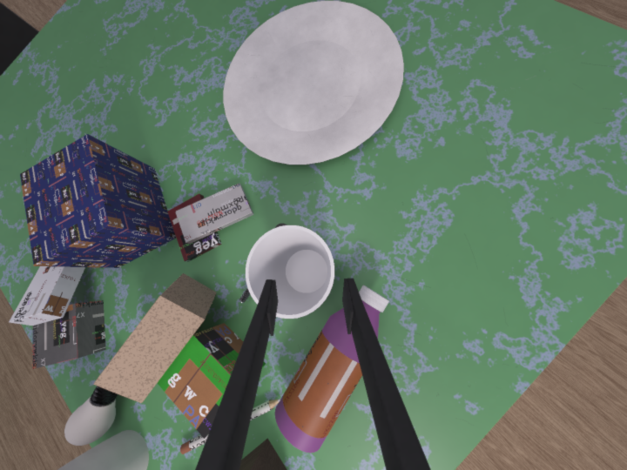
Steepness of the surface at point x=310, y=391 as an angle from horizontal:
18°
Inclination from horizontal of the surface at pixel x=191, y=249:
0°
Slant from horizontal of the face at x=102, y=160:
90°
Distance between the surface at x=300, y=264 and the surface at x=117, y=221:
20.5cm
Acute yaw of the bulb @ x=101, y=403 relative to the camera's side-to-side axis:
64°
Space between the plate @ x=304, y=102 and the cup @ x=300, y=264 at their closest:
10.0cm
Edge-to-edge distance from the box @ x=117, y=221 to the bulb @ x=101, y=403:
13.4cm
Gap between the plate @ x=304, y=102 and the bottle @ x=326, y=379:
15.6cm
